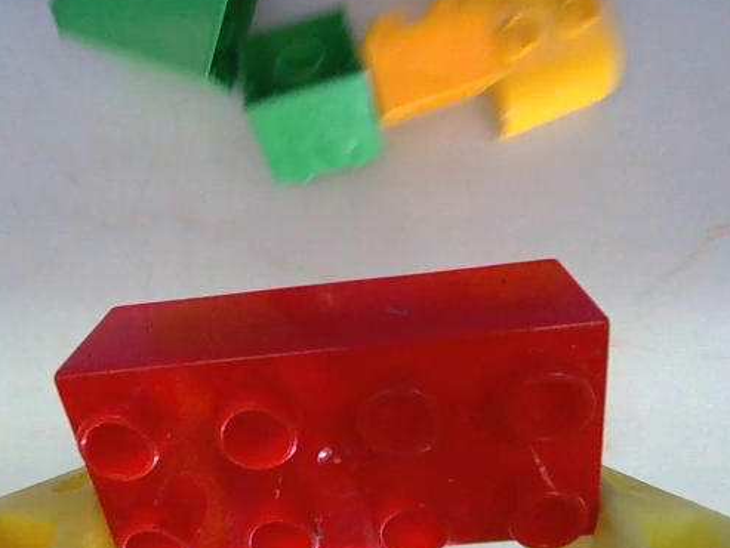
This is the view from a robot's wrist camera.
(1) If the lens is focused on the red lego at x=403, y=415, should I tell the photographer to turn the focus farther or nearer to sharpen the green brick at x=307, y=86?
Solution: Farther
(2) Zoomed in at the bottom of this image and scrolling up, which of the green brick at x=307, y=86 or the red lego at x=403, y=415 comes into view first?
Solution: The red lego
